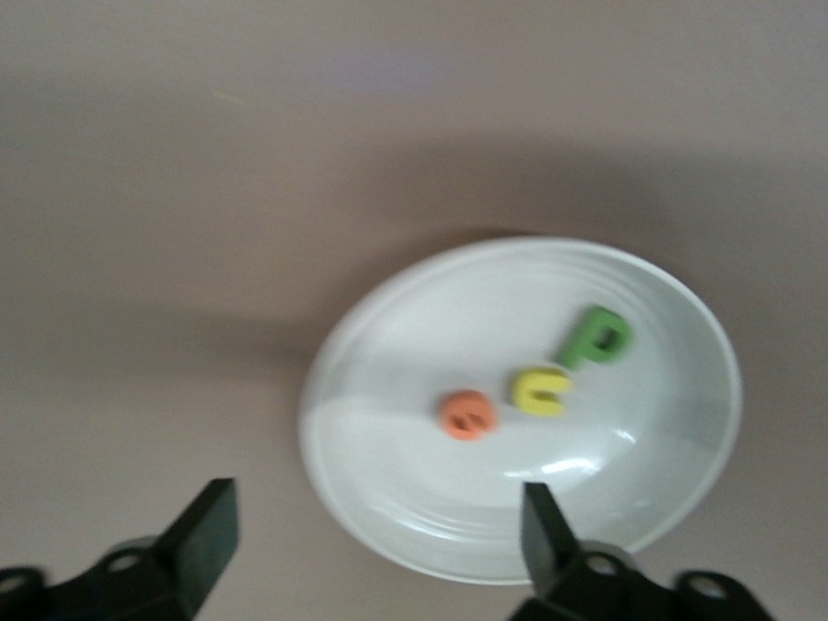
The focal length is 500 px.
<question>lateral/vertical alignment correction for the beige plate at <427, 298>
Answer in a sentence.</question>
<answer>It needs 16 millimeters to the right and 59 millimeters up.</answer>
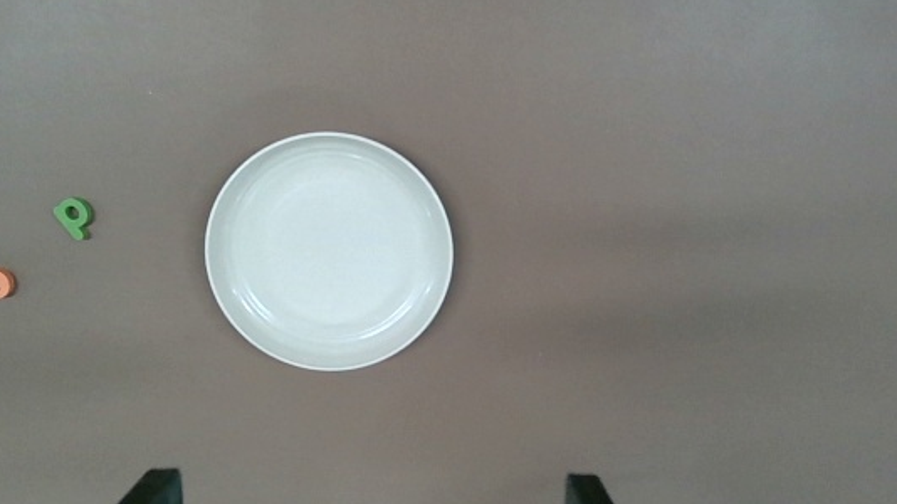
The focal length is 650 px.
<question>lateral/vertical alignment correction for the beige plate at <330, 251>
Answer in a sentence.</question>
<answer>It needs 63 millimeters to the left and 16 millimeters up.</answer>
